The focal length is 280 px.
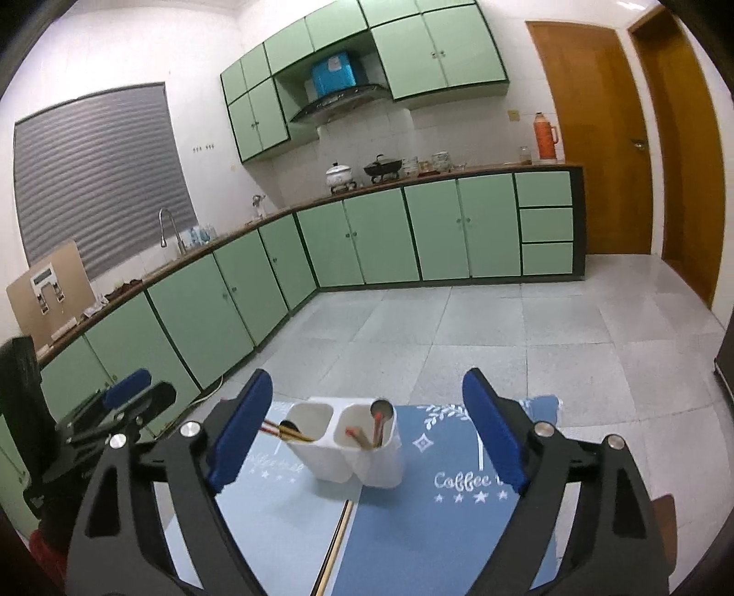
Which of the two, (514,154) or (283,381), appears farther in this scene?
(514,154)

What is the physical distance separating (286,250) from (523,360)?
1795 mm

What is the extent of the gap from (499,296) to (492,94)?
58.90 inches

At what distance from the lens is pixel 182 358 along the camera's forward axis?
1.312 metres

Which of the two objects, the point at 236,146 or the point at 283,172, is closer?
the point at 236,146

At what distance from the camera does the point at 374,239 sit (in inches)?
79.90

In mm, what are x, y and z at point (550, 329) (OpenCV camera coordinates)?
(954, 155, 1244)

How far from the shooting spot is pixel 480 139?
1.802 metres

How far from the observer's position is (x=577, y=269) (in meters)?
1.490

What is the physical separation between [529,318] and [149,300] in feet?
6.760

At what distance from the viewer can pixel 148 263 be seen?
5.064ft

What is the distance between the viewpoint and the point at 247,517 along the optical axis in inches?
12.22

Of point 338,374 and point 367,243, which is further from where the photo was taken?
point 367,243

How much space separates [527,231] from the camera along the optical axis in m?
1.545

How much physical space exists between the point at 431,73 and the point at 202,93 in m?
2.027

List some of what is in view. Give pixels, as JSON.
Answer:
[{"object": "thin stick", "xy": [336, 541]}]

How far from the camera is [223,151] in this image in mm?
2067

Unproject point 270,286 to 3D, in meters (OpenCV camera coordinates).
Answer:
(-0.703, -0.094, 1.950)
